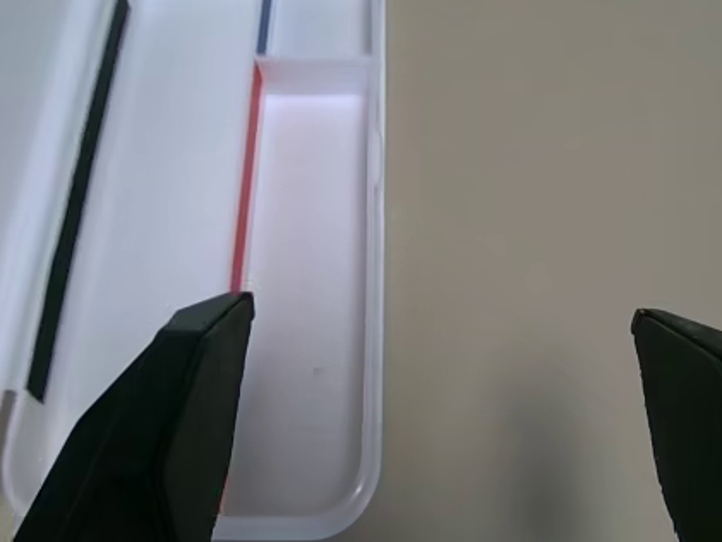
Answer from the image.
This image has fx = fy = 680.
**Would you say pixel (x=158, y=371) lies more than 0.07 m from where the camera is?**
yes

